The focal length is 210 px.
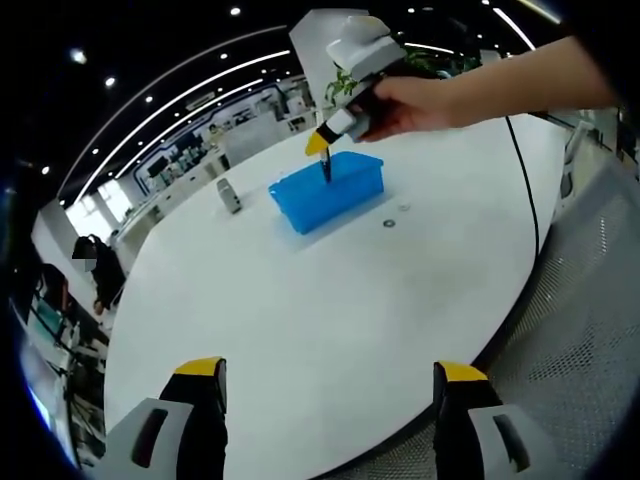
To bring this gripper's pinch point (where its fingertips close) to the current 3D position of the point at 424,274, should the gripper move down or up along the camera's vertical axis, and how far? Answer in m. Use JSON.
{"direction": "up", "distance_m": 0.044}

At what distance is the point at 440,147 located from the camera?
0.408m

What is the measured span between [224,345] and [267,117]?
71.94 inches

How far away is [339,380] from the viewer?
154 mm

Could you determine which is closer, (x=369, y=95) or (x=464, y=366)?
(x=464, y=366)

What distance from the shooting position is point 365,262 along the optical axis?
0.766ft

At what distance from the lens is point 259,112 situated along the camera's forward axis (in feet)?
13.261

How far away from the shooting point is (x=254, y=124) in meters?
1.395

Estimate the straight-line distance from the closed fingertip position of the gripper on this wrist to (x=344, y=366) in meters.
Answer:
0.056

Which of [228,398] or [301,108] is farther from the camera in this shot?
[301,108]

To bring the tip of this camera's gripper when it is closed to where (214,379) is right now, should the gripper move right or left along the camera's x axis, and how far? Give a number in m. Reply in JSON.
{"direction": "left", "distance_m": 0.057}

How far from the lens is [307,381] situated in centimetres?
16.0

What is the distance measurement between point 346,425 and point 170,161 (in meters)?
5.927

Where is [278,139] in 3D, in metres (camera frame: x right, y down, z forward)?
(-0.444, -1.007, 1.521)

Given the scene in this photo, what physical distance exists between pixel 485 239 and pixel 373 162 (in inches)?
7.99

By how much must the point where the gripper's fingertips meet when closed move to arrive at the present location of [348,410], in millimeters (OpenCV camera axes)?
(10, 58, 18)

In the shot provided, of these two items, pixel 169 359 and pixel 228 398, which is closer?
pixel 228 398

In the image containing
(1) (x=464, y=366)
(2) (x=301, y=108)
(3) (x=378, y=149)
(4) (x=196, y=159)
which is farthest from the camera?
(4) (x=196, y=159)

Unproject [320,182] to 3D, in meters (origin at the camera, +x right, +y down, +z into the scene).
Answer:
(-0.021, -0.147, 0.382)

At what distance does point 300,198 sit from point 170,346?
29.5 centimetres

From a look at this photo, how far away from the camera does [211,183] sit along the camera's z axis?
85.5cm

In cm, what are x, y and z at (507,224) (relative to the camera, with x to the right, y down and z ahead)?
(22.9, -4.6, 20.1)

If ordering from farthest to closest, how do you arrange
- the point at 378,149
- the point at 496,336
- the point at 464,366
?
the point at 378,149
the point at 496,336
the point at 464,366

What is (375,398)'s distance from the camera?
134 millimetres

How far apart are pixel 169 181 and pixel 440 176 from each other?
564.6 cm

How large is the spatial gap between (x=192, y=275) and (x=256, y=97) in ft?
18.670

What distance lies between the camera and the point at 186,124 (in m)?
3.567
